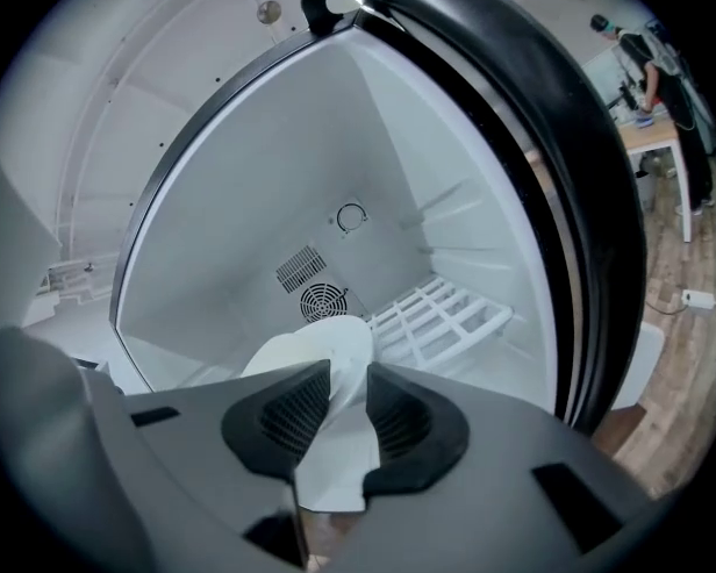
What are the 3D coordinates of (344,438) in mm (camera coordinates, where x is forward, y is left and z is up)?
(306, 26, -321)

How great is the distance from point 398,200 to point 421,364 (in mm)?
162

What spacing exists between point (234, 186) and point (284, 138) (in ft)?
0.17

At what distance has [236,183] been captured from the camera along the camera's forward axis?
0.10 meters

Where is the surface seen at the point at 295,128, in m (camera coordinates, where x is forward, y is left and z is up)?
(0.091, 0.042, 0.109)

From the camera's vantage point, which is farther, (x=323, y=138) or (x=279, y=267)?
(x=279, y=267)

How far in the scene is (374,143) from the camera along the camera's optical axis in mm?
121

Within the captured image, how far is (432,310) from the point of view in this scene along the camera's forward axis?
16.3 centimetres

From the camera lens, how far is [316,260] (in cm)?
28.4

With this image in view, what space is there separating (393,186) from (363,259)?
13.4 centimetres

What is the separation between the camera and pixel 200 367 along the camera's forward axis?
19.7 centimetres

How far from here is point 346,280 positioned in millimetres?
289

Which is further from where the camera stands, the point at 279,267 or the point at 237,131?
the point at 279,267

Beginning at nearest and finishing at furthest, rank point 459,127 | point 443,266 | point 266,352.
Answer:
1. point 459,127
2. point 266,352
3. point 443,266

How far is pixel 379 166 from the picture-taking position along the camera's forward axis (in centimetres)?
15.4

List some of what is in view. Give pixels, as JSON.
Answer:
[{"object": "plate", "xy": [333, 341]}]

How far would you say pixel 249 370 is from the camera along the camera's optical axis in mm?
138

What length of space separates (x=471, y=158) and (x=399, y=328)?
15.1cm
